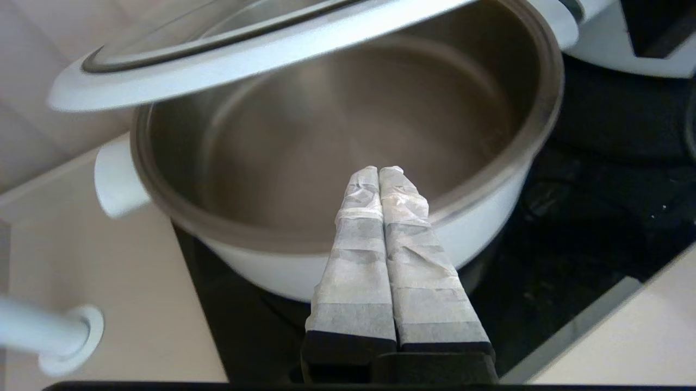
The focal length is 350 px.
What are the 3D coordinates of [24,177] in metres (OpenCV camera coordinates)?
(-0.387, -0.028, 0.422)

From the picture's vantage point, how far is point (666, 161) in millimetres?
309

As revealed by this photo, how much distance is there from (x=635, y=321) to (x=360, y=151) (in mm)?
254

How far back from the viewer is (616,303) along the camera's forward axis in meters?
0.248

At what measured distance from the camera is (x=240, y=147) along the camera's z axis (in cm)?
36.1

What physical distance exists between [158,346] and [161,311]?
0.028 meters

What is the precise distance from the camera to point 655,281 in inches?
9.91

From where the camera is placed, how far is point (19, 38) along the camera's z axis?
347 mm

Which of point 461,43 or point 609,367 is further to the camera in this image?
point 461,43

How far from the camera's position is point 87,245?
352mm

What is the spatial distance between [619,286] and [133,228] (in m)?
0.422

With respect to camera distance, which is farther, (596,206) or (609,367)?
(596,206)

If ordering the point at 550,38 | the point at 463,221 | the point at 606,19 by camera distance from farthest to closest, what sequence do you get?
the point at 606,19
the point at 550,38
the point at 463,221

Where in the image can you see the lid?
(244, 60)

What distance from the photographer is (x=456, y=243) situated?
225 mm

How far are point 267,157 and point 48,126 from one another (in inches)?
10.48

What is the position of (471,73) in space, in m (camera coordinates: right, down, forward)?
(0.118, -0.124, 0.340)

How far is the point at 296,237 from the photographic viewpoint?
20.1cm
